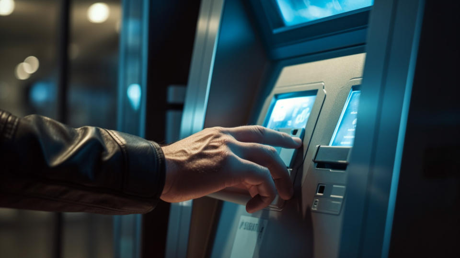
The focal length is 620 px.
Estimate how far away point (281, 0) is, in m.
1.096
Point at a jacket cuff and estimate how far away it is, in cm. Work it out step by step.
Location: (141, 166)
Endpoints: (129, 134), (155, 199)
Apparent span = sqrt((155 - 129)^2 + (199 - 134)^2) = 70 px
True span: about 10.0 cm
Distance from the camera = focal length * true span / apparent span = 620 * 10.0 / 70 = 88.6 cm
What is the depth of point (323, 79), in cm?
103.3
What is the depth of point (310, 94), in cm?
105.3
